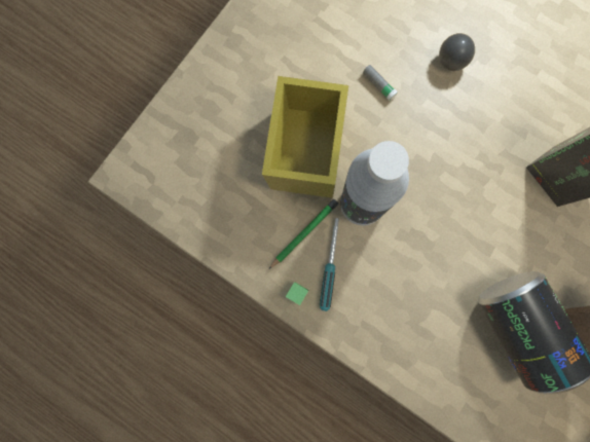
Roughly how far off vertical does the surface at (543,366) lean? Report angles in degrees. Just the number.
53
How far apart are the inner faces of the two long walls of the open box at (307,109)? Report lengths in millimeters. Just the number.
62
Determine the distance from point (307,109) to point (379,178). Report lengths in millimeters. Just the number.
215
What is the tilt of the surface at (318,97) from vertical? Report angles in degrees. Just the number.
0
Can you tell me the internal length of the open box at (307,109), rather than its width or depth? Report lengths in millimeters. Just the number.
95
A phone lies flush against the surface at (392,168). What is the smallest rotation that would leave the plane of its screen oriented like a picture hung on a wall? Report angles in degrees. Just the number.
90
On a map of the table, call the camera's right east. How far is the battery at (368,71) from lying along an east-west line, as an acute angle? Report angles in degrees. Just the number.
48
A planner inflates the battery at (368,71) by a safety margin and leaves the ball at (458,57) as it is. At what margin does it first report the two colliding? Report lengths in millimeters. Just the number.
64
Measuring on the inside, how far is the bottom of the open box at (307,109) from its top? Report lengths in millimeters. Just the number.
64
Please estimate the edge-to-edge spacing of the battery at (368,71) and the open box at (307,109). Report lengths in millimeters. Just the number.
50
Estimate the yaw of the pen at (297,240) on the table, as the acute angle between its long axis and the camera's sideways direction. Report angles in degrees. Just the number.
45
